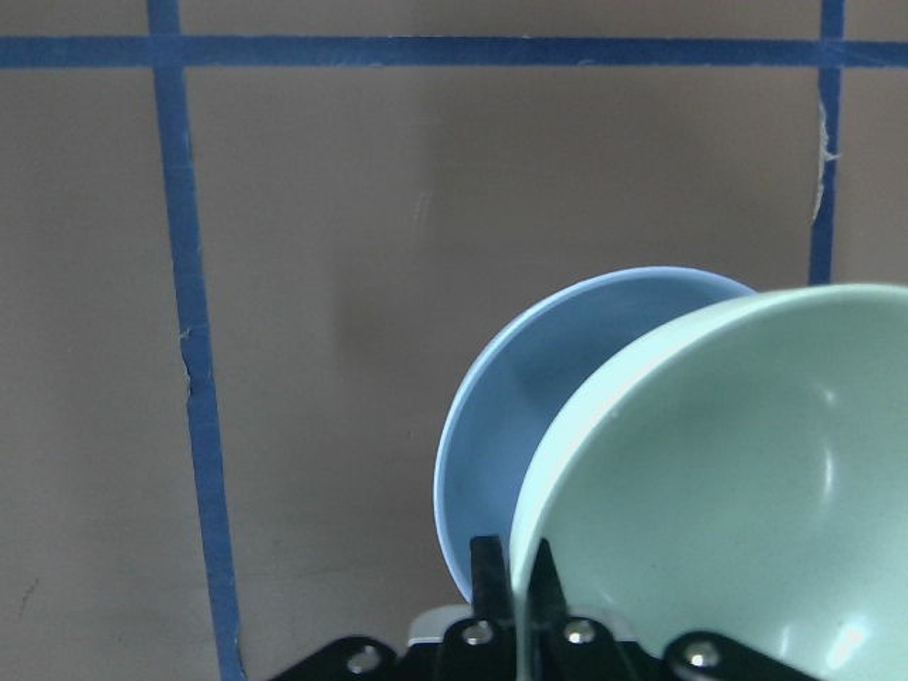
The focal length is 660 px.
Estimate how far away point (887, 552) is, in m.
0.179
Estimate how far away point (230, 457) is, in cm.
24.4
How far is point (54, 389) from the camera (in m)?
0.231
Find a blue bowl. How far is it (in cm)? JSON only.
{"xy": [521, 379], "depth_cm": 23.0}
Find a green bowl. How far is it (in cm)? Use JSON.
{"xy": [717, 483], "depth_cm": 18.5}
